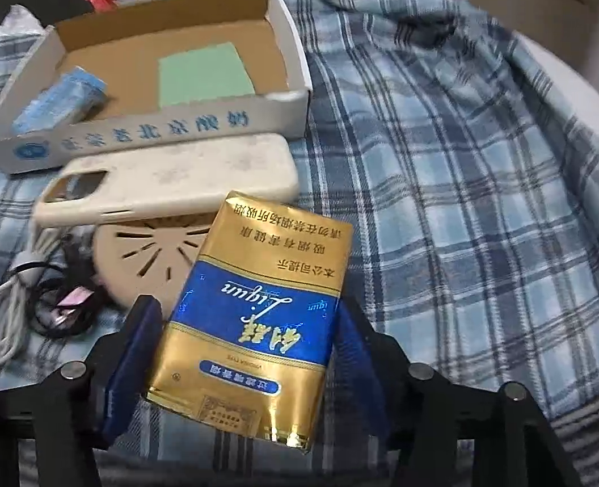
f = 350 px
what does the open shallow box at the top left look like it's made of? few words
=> Cardboard
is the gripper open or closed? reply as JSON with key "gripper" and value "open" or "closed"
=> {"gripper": "open"}
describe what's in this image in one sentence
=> A black two-fingered gripper is around an upside-down gold and blue Liqun cigarette pack over blue plaid fabric, with a cream phone case, a beige slotted disc, cables and an open shallow box nearby.
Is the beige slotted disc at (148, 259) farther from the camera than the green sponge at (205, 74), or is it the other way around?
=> the green sponge
